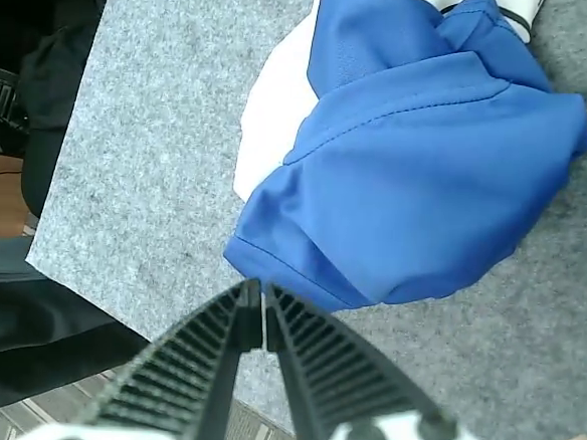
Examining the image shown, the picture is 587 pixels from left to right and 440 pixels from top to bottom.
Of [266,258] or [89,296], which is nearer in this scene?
[266,258]

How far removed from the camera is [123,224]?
368 mm

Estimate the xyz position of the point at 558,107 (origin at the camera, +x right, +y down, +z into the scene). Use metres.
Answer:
(0.092, -0.039, 0.159)

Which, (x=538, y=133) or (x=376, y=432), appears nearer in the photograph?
(x=376, y=432)

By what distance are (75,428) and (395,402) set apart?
5.5 centimetres

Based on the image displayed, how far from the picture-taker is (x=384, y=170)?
186 mm

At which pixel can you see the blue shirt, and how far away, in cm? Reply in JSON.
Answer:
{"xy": [429, 173], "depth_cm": 17.6}

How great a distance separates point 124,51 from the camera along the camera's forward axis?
371mm

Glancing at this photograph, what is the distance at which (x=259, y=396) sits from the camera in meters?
0.321

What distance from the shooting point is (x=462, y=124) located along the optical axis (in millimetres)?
171

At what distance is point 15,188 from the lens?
125.1cm

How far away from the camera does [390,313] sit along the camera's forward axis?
0.938 ft

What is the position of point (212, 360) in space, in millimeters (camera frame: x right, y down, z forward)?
(-17, 30, 97)

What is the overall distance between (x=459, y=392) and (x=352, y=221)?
5.61 inches

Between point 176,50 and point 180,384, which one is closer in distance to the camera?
point 180,384

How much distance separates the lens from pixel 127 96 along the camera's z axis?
0.369 metres

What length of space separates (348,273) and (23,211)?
1.347 m

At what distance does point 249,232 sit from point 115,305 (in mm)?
184
